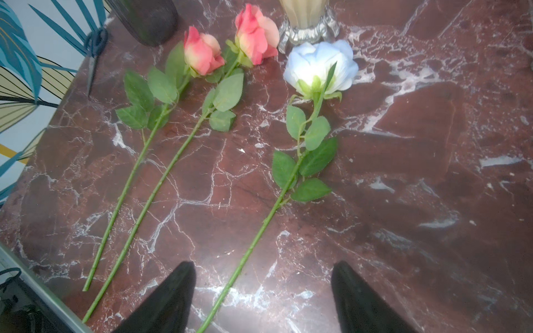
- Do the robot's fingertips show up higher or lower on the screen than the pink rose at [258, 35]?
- lower
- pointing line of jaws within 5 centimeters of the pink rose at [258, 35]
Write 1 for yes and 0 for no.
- 0
